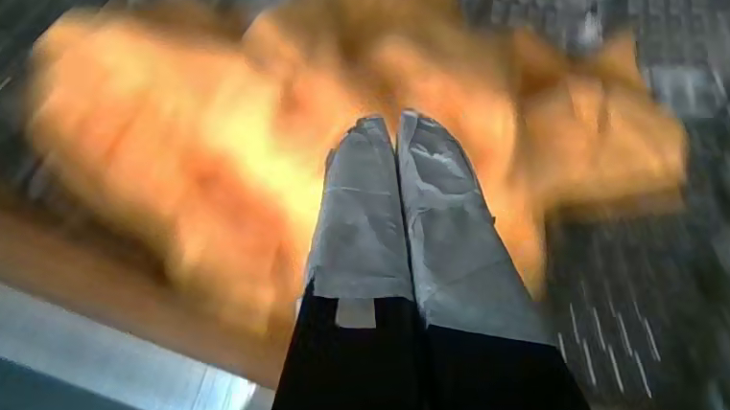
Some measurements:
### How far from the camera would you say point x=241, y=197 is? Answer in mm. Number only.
241

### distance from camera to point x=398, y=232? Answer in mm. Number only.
97

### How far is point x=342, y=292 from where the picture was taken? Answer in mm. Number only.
85

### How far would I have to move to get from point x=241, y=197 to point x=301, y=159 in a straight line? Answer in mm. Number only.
28

